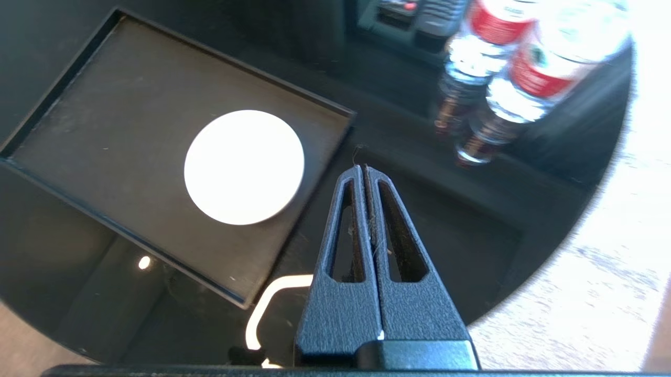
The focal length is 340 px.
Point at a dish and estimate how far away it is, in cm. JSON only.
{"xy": [245, 166], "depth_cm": 36.9}
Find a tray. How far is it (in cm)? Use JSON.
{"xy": [105, 130], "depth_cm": 41.4}
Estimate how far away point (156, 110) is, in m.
0.415
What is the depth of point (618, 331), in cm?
72.1
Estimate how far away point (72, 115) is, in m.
0.423
